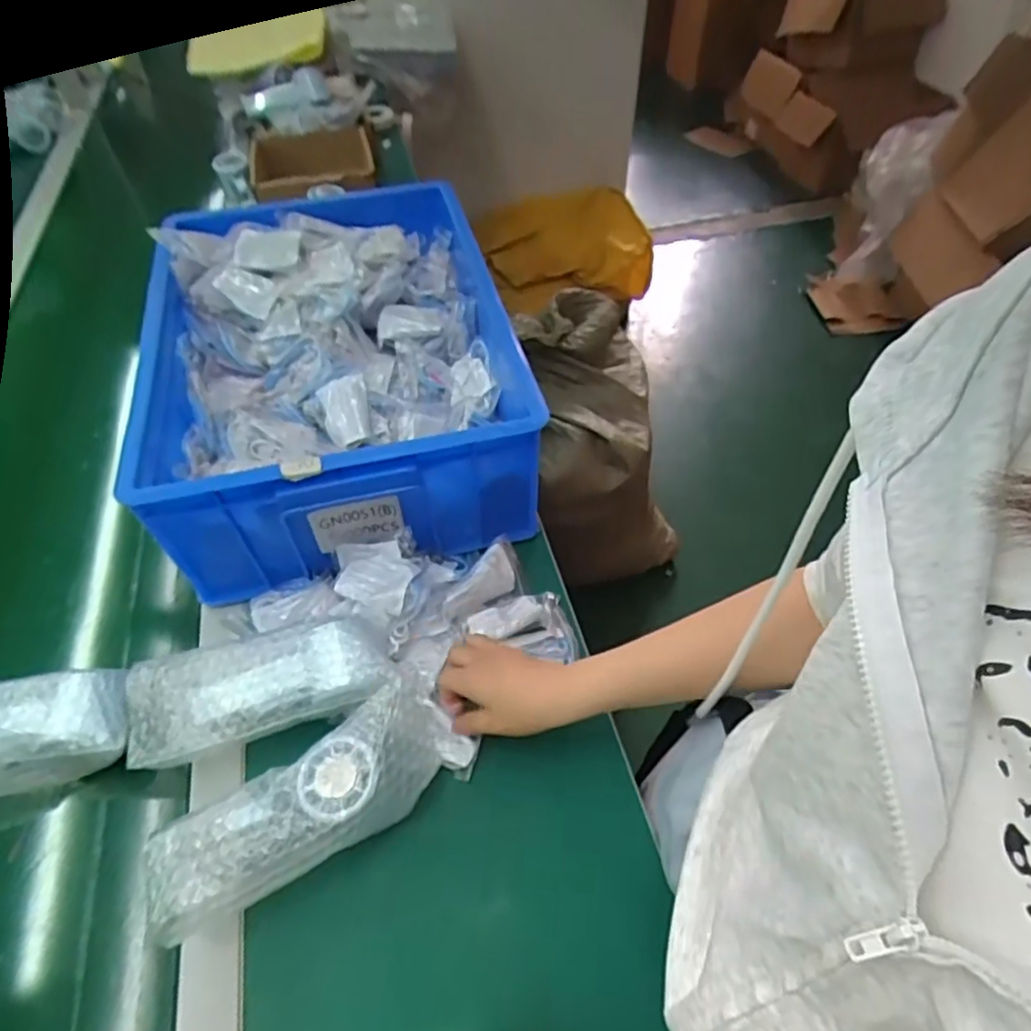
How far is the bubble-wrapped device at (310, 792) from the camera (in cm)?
46.8
